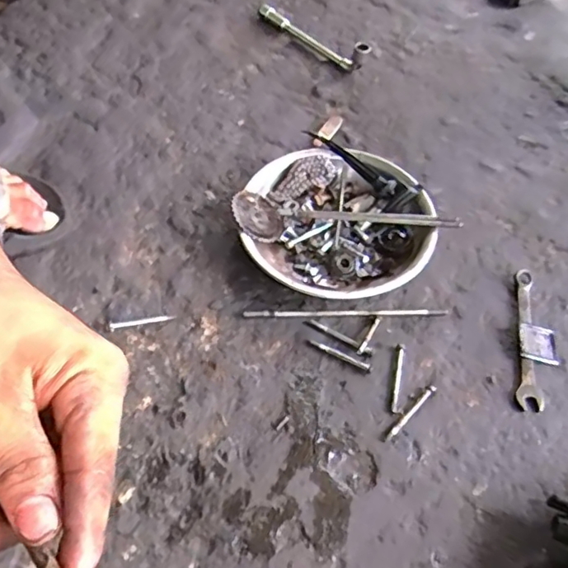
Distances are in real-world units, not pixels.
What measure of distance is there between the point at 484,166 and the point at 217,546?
538 millimetres

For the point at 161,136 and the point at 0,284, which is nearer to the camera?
the point at 0,284

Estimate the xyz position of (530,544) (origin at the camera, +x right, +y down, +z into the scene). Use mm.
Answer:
(193, 204, 427)

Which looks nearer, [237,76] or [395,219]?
[395,219]

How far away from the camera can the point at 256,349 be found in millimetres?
526

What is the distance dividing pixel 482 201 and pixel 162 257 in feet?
1.26

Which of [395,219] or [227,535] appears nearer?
[227,535]

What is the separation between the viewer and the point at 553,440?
0.48 meters

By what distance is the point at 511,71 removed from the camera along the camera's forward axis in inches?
33.11

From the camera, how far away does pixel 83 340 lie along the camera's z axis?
9.17 inches

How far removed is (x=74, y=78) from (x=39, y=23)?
5.44 inches

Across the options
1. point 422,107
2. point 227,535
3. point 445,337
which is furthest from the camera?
point 422,107

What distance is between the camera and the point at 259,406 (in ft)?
1.61

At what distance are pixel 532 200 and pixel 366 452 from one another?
397mm

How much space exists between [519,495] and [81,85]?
0.70m

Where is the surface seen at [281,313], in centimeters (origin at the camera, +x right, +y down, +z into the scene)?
(-0.2, 2.9, 54.4)

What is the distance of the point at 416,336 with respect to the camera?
1.780 feet

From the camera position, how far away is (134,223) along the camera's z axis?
611mm

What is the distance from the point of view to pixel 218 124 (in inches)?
28.63

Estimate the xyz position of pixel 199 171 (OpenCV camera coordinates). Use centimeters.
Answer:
(-10.2, -13.7, 66.6)

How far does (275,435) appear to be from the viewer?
47.3 cm

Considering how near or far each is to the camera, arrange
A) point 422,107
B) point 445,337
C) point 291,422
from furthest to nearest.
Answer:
point 422,107 → point 445,337 → point 291,422

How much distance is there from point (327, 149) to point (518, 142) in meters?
0.28
